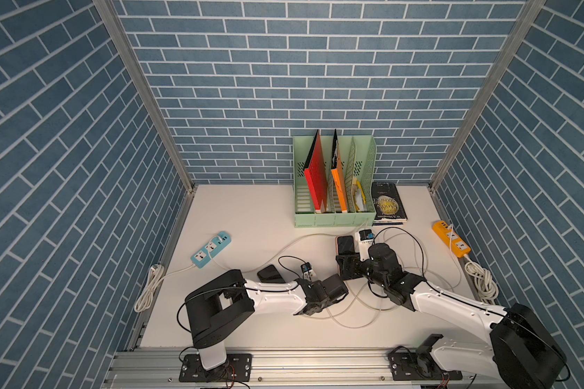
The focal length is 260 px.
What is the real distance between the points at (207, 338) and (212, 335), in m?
0.009
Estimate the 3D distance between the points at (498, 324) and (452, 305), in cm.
8.4
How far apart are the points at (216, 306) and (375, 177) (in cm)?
97.9
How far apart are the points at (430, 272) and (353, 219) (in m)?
0.343
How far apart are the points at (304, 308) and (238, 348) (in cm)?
33.5
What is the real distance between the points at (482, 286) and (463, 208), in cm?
31.8
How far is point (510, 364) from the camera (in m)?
0.424
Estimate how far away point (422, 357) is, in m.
0.663
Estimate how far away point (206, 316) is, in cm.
46.1
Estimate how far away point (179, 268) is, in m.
0.955
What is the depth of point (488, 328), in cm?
45.3
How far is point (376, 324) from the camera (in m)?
0.828
